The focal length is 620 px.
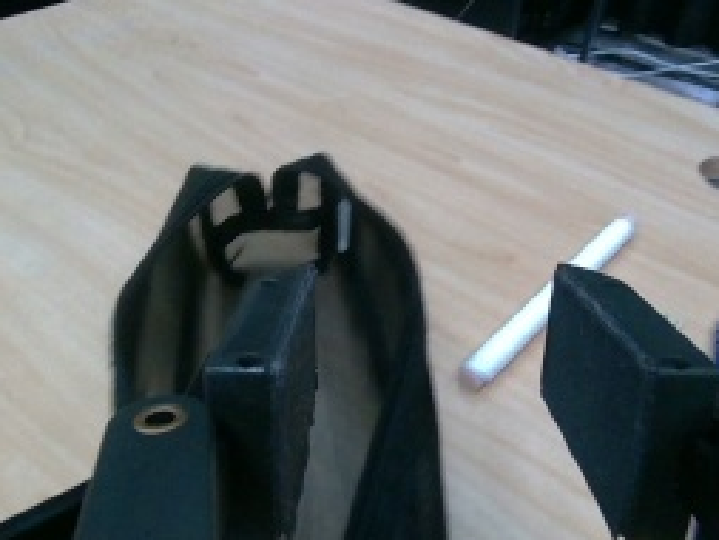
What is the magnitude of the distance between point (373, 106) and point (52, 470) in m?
0.306

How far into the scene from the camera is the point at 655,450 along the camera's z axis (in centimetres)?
7.2

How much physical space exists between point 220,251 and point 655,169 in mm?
271

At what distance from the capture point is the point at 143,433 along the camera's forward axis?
65 mm

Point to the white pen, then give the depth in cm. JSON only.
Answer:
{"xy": [595, 251], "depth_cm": 30.3}

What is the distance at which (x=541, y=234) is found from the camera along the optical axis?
33.0 cm

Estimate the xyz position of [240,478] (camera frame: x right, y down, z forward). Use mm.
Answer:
(-14, 25, 73)

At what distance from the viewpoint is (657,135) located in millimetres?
413

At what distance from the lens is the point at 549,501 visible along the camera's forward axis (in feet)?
0.706

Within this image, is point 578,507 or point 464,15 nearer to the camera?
point 578,507

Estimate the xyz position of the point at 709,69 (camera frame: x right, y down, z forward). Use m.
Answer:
(1.087, -0.622, 1.907)

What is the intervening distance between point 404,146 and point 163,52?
226mm

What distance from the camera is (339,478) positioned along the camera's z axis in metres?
0.219

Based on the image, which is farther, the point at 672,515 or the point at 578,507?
the point at 578,507

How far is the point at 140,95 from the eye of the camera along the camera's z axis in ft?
1.428

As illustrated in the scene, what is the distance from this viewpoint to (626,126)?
0.421 meters

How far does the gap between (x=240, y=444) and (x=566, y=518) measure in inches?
6.93

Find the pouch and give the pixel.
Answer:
[152,282]

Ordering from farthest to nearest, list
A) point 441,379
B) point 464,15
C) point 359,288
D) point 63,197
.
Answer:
point 464,15
point 63,197
point 359,288
point 441,379
